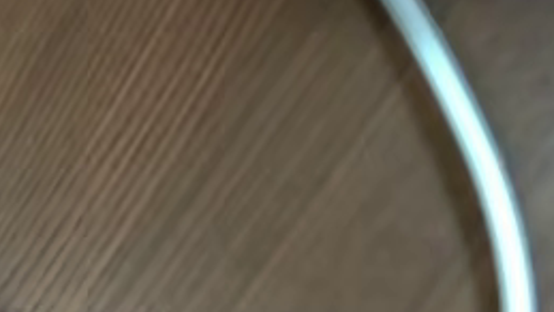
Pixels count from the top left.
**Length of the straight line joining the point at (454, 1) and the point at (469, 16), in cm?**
0.6

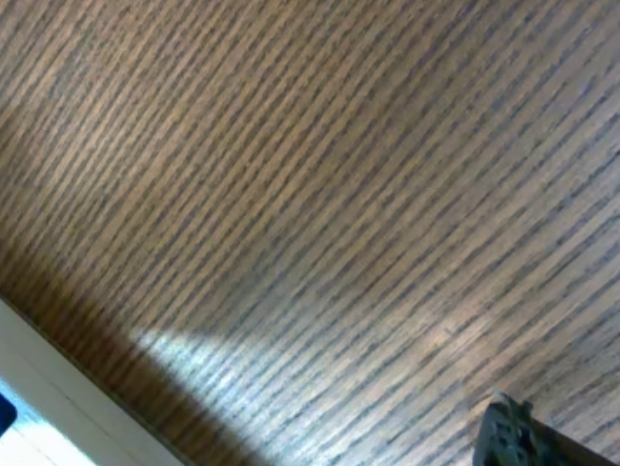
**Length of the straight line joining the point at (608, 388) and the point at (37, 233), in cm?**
10.7

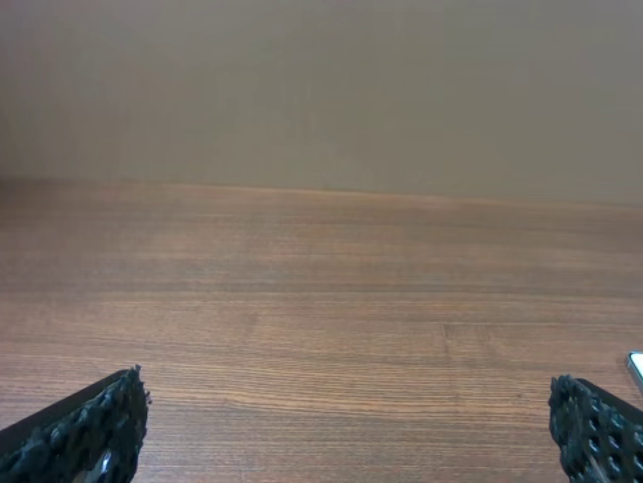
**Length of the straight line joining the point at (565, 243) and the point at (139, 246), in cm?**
49.7

